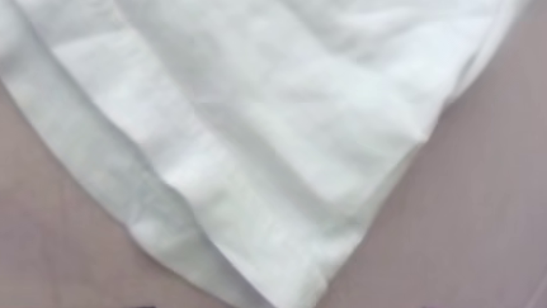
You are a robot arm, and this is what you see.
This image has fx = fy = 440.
Input: Which is the closer of the two, point (487, 99) or point (72, 75)?
(A) point (487, 99)
(B) point (72, 75)
Output: B
Input: How far does point (517, 243) lie from the point of view of this shot?
(A) 0.26 m
(B) 0.15 m
(C) 0.05 m
(D) 0.09 m
Output: A
Input: I'm trying to figure out if point (302, 238) or point (458, 127) is closer to the camera. Which?
(A) point (302, 238)
(B) point (458, 127)
Output: A
Input: Point (302, 238) is how far from point (458, 127)?
(A) 0.03 m
(B) 0.05 m
(C) 0.10 m
Output: C
